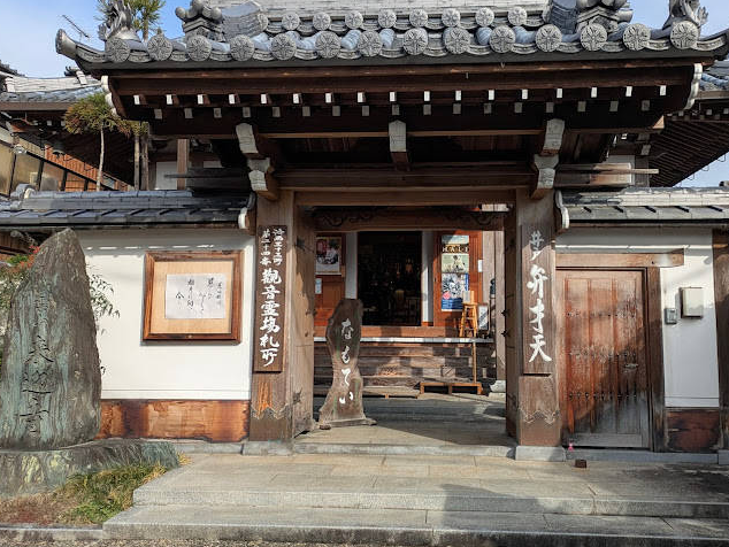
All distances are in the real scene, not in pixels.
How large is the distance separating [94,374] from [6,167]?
9425 millimetres

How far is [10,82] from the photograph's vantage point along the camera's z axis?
1045cm

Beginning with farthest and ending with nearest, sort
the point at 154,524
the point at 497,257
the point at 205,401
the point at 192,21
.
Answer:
1. the point at 497,257
2. the point at 205,401
3. the point at 192,21
4. the point at 154,524

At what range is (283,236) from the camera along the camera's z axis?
7.25 meters

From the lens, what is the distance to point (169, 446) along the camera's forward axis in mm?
6551

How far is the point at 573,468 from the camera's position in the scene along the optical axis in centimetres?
630

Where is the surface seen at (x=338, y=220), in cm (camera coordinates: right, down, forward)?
(-37, -77, 865)

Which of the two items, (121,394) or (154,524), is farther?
(121,394)

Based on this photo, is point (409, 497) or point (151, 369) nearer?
point (409, 497)

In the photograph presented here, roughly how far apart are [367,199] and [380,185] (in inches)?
12.7

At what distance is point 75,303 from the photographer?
241 inches

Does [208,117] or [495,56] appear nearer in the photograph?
[495,56]

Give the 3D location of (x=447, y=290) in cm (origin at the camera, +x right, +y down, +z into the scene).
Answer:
(205, 40, 1458)

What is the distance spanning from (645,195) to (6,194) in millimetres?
12866

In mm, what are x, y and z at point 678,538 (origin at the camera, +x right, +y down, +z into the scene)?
(2411, 2030, 4524)

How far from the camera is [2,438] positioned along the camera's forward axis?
227 inches

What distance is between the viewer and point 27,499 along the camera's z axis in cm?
545

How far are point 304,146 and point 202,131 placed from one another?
1237 millimetres

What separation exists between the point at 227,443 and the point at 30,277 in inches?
110

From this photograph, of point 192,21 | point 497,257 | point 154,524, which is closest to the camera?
point 154,524

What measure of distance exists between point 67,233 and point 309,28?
10.7ft

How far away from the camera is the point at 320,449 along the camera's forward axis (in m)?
7.17

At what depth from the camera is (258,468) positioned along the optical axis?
20.9ft
